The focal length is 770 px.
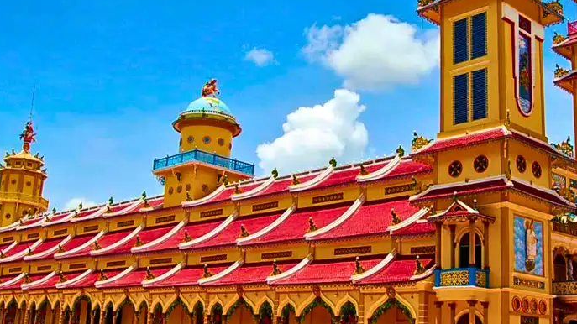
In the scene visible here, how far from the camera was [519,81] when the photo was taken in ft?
105

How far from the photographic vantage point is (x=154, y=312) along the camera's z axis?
43615 millimetres

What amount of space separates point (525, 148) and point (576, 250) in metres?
5.77

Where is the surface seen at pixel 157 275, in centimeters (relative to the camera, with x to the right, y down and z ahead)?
(-752, 655, 4507)

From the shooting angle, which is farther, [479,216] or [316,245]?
[316,245]

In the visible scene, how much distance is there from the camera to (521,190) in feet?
97.2

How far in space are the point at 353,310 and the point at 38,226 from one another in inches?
1563

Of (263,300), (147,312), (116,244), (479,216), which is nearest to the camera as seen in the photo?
(479,216)

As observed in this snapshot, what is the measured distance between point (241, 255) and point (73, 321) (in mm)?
15921

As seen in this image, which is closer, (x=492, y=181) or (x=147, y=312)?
(x=492, y=181)

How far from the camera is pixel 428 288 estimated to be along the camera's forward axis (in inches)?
1188

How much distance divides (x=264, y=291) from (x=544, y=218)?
13524mm

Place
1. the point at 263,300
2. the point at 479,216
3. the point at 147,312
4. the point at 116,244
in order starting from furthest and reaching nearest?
the point at 116,244 → the point at 147,312 → the point at 263,300 → the point at 479,216

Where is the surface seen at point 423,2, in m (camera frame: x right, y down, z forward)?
(6.26, -7.40, 35.18)

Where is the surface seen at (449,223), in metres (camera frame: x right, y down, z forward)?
(6.31, 2.42, 29.90)

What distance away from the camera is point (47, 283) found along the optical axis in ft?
173

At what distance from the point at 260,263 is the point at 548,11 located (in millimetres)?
19123

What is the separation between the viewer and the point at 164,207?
52917mm

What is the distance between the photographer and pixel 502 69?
103 ft

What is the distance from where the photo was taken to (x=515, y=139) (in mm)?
30045

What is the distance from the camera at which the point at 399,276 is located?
31296 millimetres

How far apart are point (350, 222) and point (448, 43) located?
991cm

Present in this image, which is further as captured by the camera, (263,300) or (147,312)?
(147,312)
